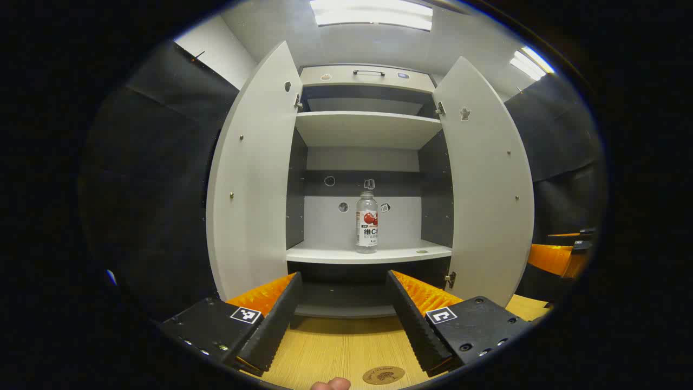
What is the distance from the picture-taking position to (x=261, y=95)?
23.8 centimetres

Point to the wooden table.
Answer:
(335, 346)

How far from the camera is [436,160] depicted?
1.694ft

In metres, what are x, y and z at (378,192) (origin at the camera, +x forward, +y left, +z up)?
(0.664, -0.127, 0.027)

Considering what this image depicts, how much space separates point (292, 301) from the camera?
11.7cm

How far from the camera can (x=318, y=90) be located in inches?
19.77

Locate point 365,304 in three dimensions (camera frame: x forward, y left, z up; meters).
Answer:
(0.440, -0.062, -0.374)

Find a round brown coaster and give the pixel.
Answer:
(383, 375)

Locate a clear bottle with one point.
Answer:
[366,222]

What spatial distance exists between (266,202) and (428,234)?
554 mm

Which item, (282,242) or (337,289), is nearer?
(282,242)

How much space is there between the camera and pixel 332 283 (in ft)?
1.985

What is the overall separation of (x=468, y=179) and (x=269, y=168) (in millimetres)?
449

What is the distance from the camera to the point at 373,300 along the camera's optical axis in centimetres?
46.5

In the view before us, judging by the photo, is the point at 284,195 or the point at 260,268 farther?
the point at 284,195

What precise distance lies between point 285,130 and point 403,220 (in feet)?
1.807

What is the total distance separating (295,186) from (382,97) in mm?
481

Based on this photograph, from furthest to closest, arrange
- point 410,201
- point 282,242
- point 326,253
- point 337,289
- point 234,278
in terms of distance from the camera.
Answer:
point 410,201
point 337,289
point 326,253
point 282,242
point 234,278

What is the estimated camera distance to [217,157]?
16.5 centimetres

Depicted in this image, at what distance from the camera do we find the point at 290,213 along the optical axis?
1.609ft
